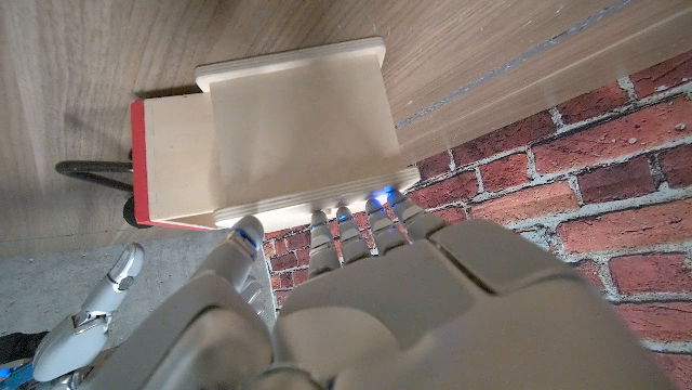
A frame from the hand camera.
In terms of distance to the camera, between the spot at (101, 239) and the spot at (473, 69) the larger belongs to the spot at (101, 239).
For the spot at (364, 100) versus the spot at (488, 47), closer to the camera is the spot at (364, 100).
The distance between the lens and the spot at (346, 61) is 18.5 centimetres.
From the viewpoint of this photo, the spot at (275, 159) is 16.9 centimetres away.
